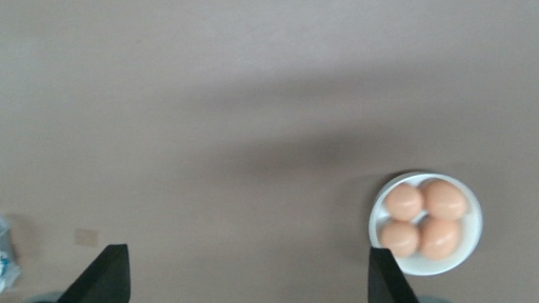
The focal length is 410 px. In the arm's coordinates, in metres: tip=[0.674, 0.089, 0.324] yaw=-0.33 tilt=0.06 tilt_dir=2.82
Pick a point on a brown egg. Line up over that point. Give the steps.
Brown egg: pixel (441, 235)
Going straight down, the gripper lands at: (284, 125)
Gap right in the image ≈ 0.174 m
Gap up in the image ≈ -0.117 m
Image right, in the arm's axes = (cos(yaw), sin(yaw)) = (cos(-0.33), sin(-0.33)) = (0.946, -0.324)
Image up, in the arm's axes = (-sin(yaw), cos(yaw)) = (0.324, 0.946)
Move = gap right · image right + gap up · image up = 0.174 · (0.946, -0.324) + (-0.117) · (0.324, 0.946) = (0.127, -0.167) m
New position = tip + move = (0.674, 0.089) + (0.127, -0.167) = (0.801, -0.078) m
Distance to move = √(0.127² + (-0.167)²) = 0.210 m
Lined up to begin with (within 0.02 m)? 0.210 ≥ 0.02, so no
